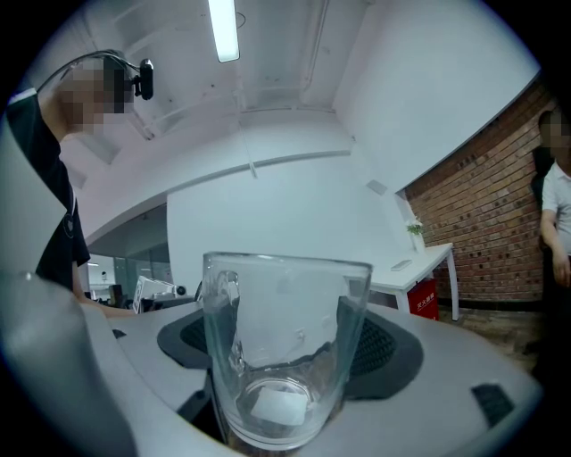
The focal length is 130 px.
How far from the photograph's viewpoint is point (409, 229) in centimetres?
94.8

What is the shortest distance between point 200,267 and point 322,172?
4.925 ft

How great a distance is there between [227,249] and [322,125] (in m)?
1.868

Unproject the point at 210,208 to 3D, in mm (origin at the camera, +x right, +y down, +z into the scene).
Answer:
(-710, -198, 1149)

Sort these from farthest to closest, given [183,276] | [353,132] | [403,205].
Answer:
[353,132] > [403,205] > [183,276]

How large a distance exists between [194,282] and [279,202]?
3.417 ft

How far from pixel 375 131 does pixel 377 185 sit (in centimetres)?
62.6

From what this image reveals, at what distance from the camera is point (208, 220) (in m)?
1.122

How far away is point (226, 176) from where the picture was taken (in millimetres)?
1245

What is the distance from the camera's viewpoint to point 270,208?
3.952ft

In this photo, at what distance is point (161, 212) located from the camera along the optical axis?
1.222m

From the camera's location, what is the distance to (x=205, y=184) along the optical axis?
1.205 meters

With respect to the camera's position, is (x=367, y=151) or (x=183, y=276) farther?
(x=367, y=151)

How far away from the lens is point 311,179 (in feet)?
4.348

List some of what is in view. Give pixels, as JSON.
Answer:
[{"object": "clear glass cup", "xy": [284, 349]}]

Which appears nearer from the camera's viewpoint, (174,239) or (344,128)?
(174,239)

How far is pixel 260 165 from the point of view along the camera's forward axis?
4.301 feet

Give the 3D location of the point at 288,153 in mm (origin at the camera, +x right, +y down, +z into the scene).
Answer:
(22, -804, 1322)
